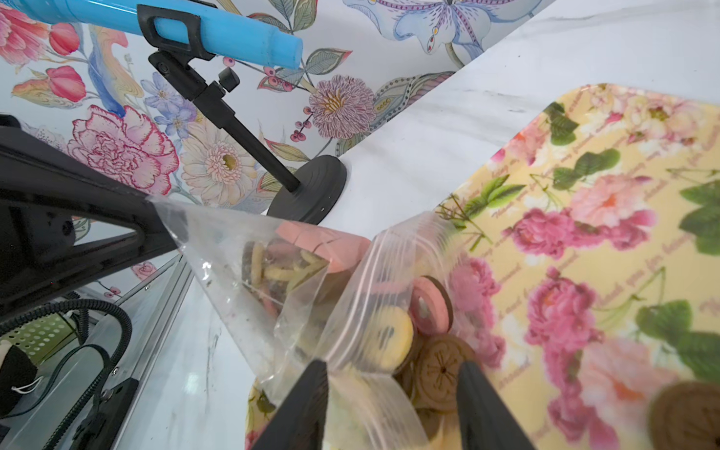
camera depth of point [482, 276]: 0.178 meters
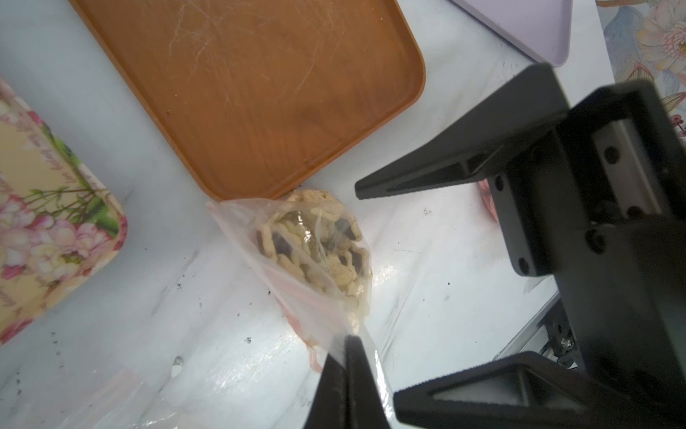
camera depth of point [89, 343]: 0.158 meters
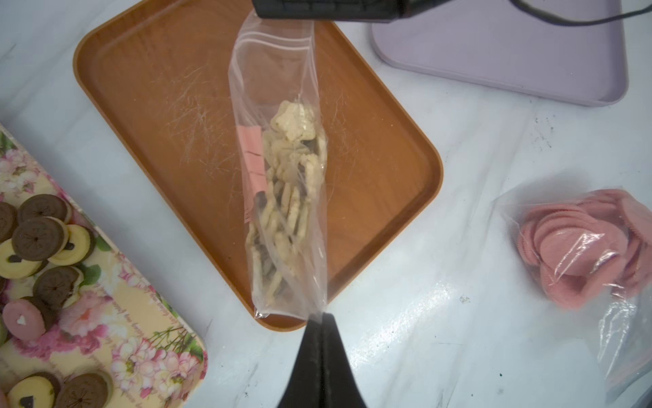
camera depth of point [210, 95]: 0.216 meters
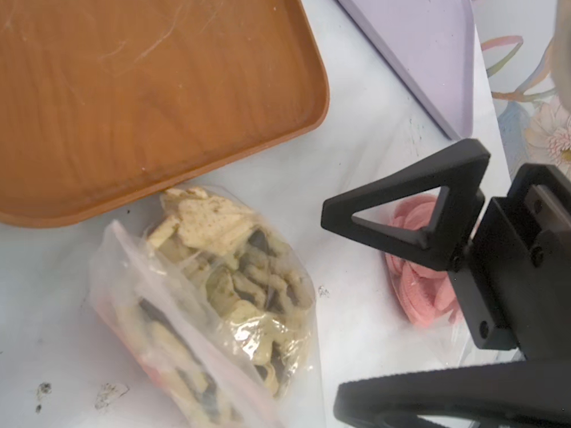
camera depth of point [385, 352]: 0.276 meters
